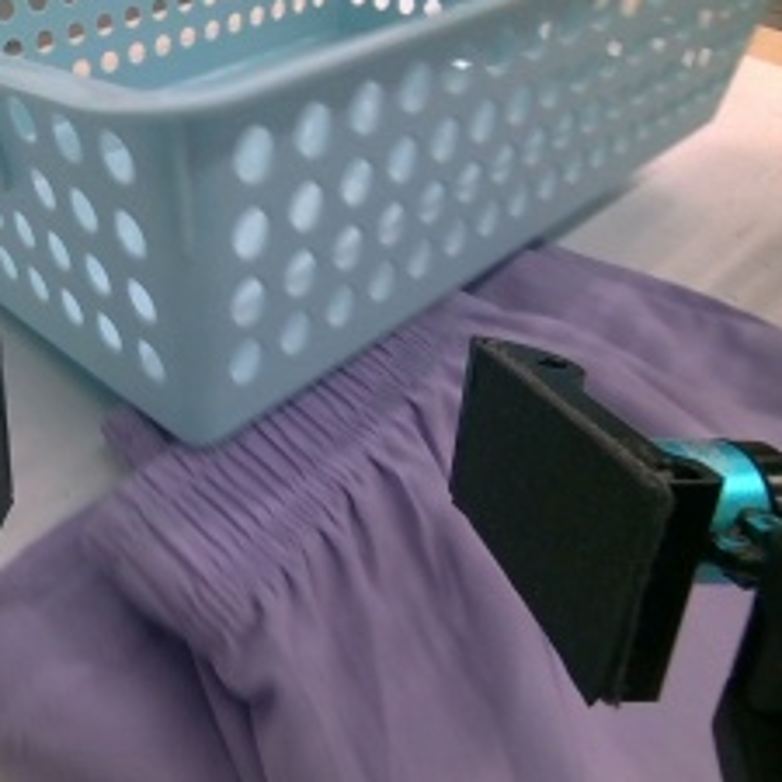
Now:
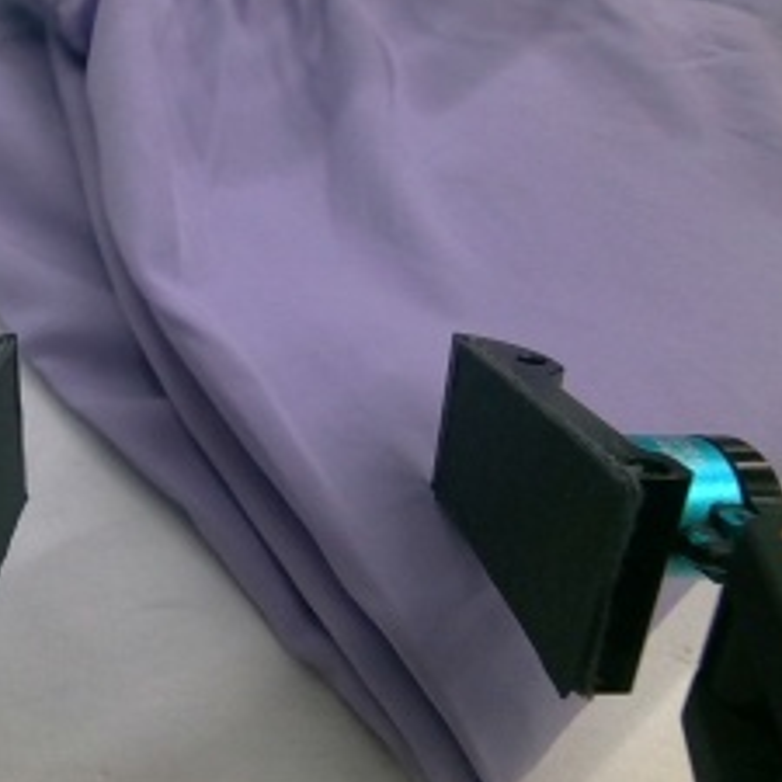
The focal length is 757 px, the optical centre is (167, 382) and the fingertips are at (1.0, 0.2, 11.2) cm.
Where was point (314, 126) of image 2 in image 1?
[483, 717]
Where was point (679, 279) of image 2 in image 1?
out of view
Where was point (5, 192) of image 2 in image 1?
out of view
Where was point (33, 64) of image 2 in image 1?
[174, 684]
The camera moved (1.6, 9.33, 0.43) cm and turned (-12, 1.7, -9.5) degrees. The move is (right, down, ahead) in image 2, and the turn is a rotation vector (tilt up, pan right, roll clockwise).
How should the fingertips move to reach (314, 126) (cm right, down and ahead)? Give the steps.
Same point in image 1: (483, 717)
Lens distortion: small
Corrected for the turn = (483, 717) rotated by (12, -1.7, 9.5) degrees = (394, 580)
Parallax in y = 580 - 126 = 454 px
Pixels from centre = 580 - 382 = 198 px
Depth = (focal length × move down - pixels from centre × move ahead) / parallax = (757 × 9.33 - 198 × 0.43) / 454 = (7062.81 - 85.14) / 454 = 6977.67 / 454 = 15.4 cm
Right of the camera = (x - centre x) × depth / focal length = (314 - 167) × 15.4 / 757 = 3.0 cm
Down from the camera = (y - centre y) × depth / focal length = (126 - 382) × 15.4 / 757 = -5.2 cm
Offset = (right, down, depth) - fingertips = (3.0, -5.2, 15.4) - (1.0, 0.2, 11.2) = (2.0, -5.4, 4.2) cm
If I closed now, would that point be between the fingertips? no
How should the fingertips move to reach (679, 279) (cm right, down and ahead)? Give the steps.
Same point in image 1: out of view, so can't triangulate
Estimated depth ≈ 14.1 cm
Right of the camera = (x - centre x) × depth / focal length = (679 - 167) × 14.1 / 757 = 9.5 cm
Down from the camera = (y - centre y) × depth / focal length = (279 - 382) × 14.1 / 757 = -1.9 cm
Offset = (right, down, depth) - fingertips = (9.5, -1.9, 14.1) - (1.0, 0.2, 11.2) = (8.5, -2.1, 2.9) cm
If I closed now, would that point be between the fingertips? no
